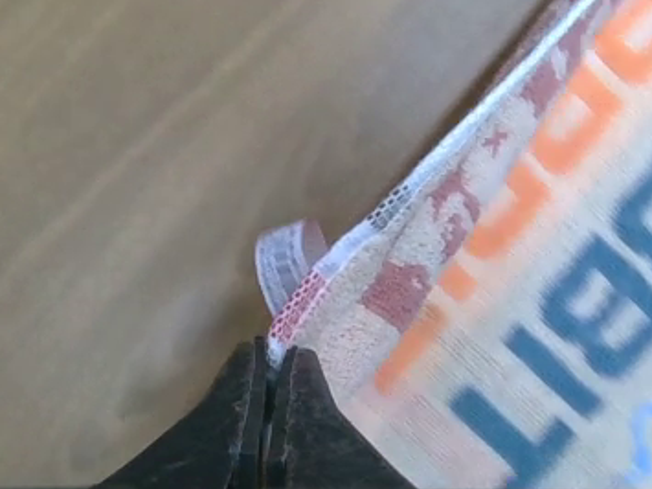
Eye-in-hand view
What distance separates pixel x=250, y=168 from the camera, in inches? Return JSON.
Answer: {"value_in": 9.5}
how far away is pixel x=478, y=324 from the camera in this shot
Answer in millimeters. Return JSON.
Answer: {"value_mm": 243}
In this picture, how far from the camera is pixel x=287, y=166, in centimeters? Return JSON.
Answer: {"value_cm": 24.3}
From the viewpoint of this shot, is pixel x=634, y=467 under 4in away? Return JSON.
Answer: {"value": false}
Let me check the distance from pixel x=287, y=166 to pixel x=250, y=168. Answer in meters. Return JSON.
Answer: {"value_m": 0.012}
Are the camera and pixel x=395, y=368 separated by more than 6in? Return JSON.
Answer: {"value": true}
